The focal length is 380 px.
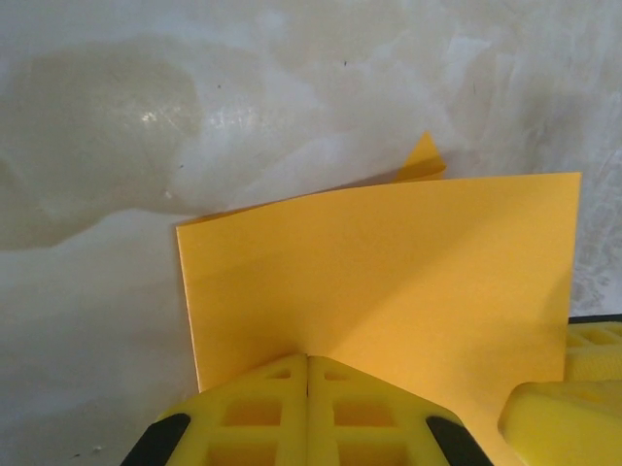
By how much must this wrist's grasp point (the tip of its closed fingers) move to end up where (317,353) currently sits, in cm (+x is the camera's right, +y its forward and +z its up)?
(0.2, 0.0, 0.5)

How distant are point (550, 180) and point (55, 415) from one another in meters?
0.13

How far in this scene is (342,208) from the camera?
3.48 inches

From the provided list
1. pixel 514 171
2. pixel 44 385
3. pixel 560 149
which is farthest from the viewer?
pixel 560 149

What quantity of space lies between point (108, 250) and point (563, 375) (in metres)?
0.12

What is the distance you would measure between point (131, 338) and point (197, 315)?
0.01 metres

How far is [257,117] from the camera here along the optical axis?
0.229 ft

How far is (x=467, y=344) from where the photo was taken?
0.361 ft

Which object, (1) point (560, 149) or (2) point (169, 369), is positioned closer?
(2) point (169, 369)

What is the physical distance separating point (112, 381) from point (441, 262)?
0.270 ft

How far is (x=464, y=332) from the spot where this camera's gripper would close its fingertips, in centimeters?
4.8

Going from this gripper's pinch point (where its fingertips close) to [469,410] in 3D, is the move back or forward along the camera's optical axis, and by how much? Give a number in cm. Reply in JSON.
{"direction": "forward", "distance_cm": 1.8}

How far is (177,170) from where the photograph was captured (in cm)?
6.3

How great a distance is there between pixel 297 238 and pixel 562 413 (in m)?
0.07

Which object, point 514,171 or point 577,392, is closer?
point 577,392

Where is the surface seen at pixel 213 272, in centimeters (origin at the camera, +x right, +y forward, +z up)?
(-1.7, 7.3, -0.7)

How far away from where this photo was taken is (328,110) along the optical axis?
3.14 inches

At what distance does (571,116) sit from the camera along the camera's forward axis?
16.6 cm

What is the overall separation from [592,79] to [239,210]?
0.18 metres

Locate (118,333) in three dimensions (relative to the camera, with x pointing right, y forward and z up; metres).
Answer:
(-0.032, 0.066, -0.017)

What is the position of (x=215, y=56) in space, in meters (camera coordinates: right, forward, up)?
(-0.014, 0.062, 0.029)

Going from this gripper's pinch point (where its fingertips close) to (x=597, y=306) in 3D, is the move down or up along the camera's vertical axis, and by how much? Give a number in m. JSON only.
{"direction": "down", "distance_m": 0.030}

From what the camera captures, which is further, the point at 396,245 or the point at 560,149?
the point at 560,149

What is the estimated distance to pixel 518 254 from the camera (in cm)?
11.1

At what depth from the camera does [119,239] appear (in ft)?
0.20

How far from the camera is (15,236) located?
2.05 inches

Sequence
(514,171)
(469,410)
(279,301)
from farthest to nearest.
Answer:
(514,171) > (469,410) > (279,301)
